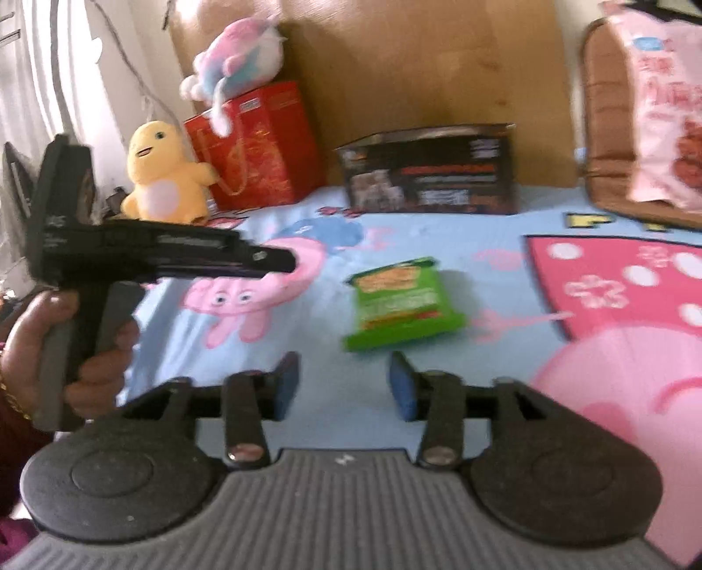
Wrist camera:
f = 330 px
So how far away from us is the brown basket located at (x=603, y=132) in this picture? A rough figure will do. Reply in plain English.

Relative to the camera, the brown basket located at (x=603, y=132) sits at a depth of 25 cm.

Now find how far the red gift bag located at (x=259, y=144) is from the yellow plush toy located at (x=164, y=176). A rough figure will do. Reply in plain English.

The actual distance between the yellow plush toy located at (x=164, y=176) and the red gift bag located at (x=259, y=144) is close to 18 cm.

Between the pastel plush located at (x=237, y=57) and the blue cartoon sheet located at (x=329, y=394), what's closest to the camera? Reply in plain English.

Looking at the pastel plush located at (x=237, y=57) and the blue cartoon sheet located at (x=329, y=394), what sits nearer the lens is the blue cartoon sheet.

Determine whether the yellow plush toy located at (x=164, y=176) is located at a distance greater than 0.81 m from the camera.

Nope.

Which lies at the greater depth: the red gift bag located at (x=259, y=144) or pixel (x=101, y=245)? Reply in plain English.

Seen from the camera, of the red gift bag located at (x=259, y=144) and pixel (x=101, y=245) the further one is the red gift bag located at (x=259, y=144).

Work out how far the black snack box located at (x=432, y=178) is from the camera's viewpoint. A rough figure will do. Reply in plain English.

Relative to the camera, the black snack box located at (x=432, y=178) sits at a depth of 30 cm.

